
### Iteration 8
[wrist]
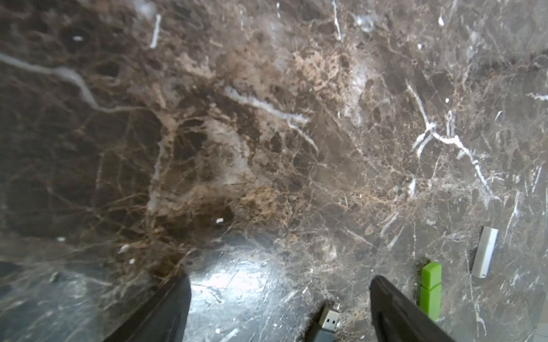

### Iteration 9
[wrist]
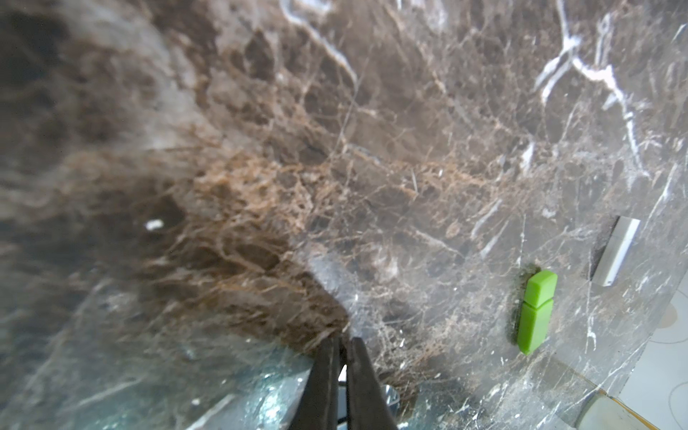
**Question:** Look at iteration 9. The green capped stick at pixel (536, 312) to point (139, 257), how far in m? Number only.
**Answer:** 0.206

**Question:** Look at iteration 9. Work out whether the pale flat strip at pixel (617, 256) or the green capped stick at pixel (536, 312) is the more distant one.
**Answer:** pale flat strip

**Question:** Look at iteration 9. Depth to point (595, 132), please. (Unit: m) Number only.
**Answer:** 0.141

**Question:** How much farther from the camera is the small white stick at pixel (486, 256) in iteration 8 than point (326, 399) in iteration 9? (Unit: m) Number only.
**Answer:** 0.161

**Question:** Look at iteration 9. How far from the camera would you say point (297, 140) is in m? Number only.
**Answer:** 0.070

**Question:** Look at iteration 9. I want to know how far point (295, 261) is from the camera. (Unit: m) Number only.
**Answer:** 0.080

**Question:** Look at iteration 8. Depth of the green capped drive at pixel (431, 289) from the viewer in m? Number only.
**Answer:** 0.182

